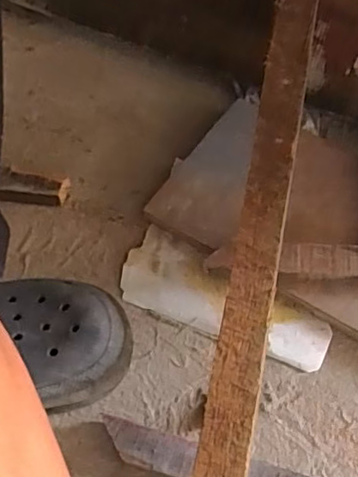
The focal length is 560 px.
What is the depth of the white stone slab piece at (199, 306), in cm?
52.3
